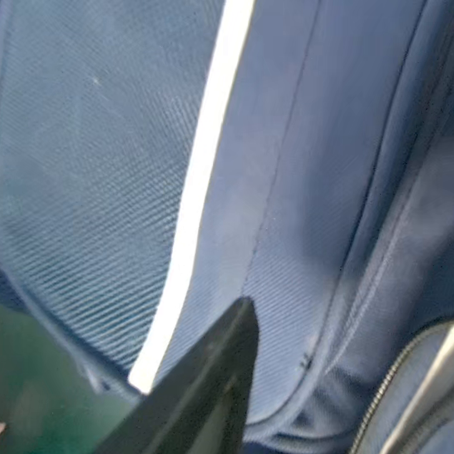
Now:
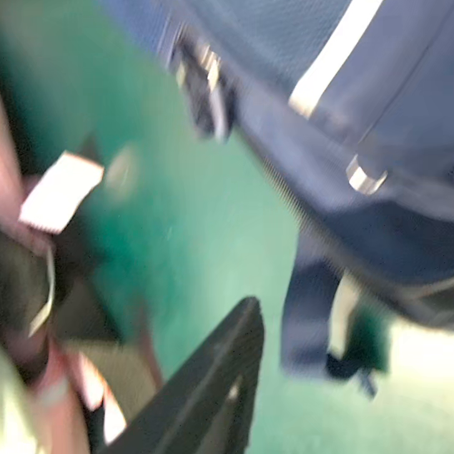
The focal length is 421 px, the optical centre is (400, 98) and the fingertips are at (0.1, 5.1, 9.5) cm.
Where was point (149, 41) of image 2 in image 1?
[14, 305]
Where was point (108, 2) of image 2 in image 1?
out of view
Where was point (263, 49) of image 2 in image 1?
[98, 337]
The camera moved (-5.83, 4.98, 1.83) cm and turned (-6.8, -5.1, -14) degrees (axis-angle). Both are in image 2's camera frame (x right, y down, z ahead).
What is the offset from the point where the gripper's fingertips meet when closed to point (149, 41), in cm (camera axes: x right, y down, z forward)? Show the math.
Same point in image 1: (14, 305)
Lens distortion: small, but non-square pixels can throw off triangulation
Estimated depth ≈ 21.1 cm
Right of the camera ≈ -12.6 cm
Down from the camera ≈ -2.7 cm
Offset = (right, down, depth) - fingertips = (-12.6, -2.7, 21.1) - (0.1, 5.1, 9.5) = (-12.7, -7.8, 11.6) cm
Between the fingers? no
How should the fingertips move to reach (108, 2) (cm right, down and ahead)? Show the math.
Same point in image 1: out of view, so can't triangulate
Estimated depth ≈ 21.8 cm
Right of the camera ≈ -15.2 cm
Down from the camera ≈ -4.6 cm
Offset = (right, down, depth) - fingertips = (-15.2, -4.6, 21.8) - (0.1, 5.1, 9.5) = (-15.3, -9.7, 12.3) cm
Between the fingers? no
